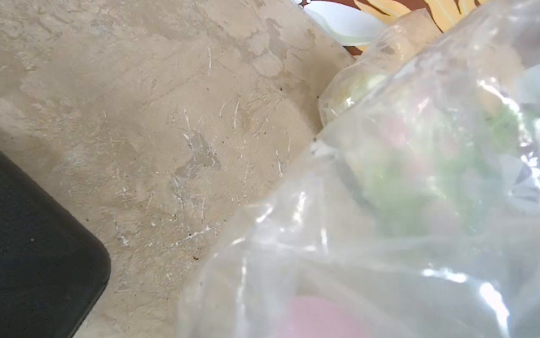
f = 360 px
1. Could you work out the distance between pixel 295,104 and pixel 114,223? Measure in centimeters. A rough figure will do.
23 cm
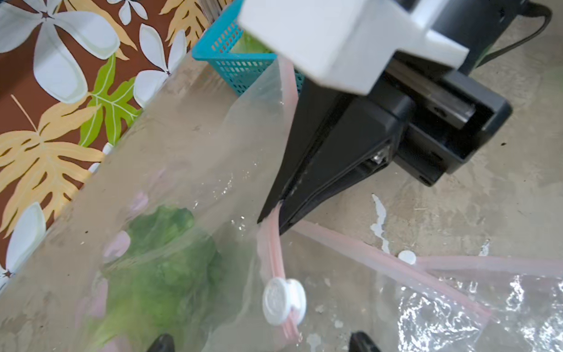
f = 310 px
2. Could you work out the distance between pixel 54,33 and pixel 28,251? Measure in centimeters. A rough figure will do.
36 cm
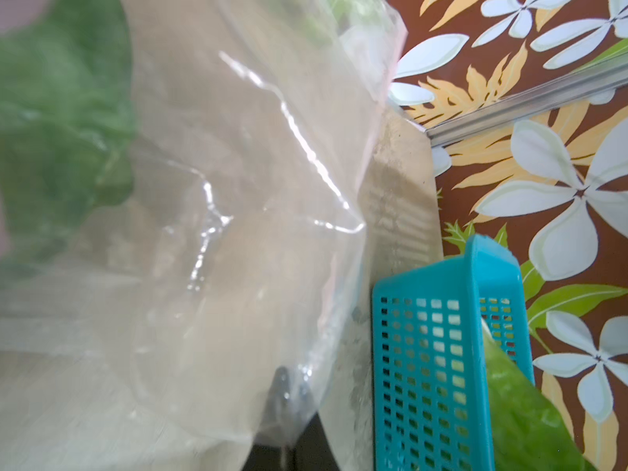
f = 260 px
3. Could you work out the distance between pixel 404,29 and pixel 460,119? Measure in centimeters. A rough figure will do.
27 cm
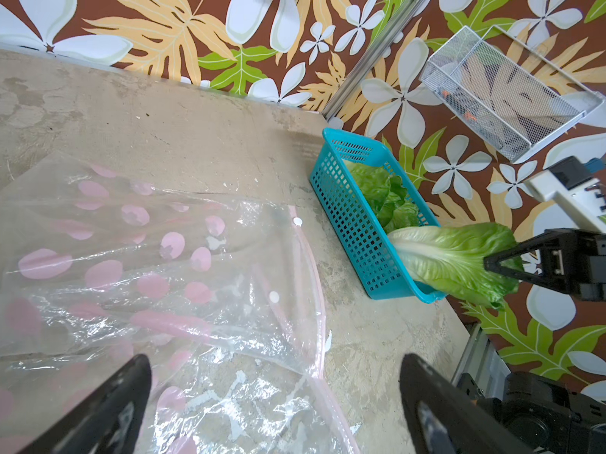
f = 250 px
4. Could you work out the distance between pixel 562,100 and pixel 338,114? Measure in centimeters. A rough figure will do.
54 cm
